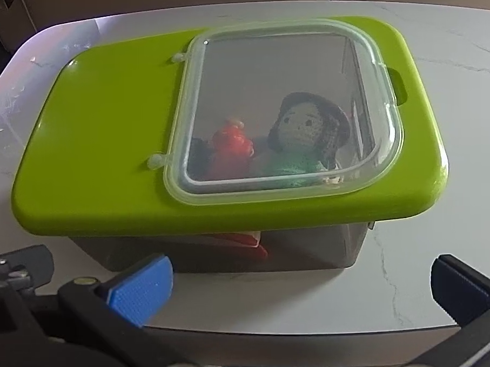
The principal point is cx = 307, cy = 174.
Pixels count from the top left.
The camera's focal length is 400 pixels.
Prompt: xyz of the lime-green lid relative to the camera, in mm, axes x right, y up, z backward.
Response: (-20, 31, -319)

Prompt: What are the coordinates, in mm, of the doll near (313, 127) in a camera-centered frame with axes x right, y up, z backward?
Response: (9, 29, -315)

